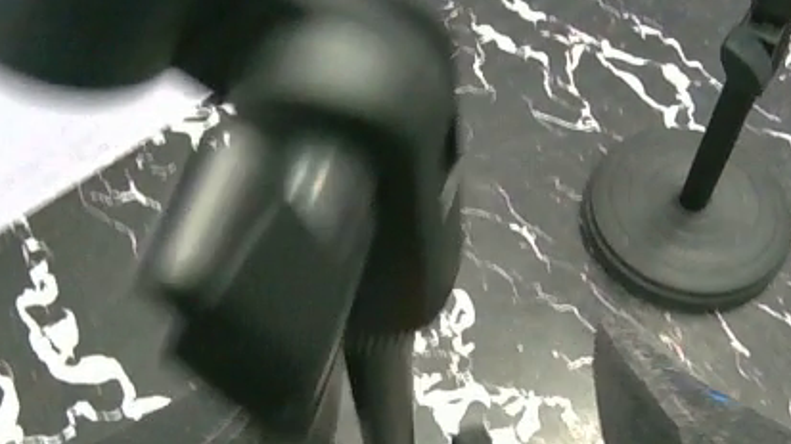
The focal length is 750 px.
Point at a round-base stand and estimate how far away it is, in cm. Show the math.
Position in the image: (701, 261)
Opposite edges: (591, 178), (777, 271)
Size in the image = sqrt((777 - 591)^2 + (271 - 178)^2) = 208 px
Real size ≈ 11.1 cm
Distance from the camera = focal length * real size / size in the image = 750 * 11.1 / 208 = 40.0 cm
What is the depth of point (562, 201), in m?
0.428
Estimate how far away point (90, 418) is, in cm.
35.2
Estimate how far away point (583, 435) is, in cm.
35.8
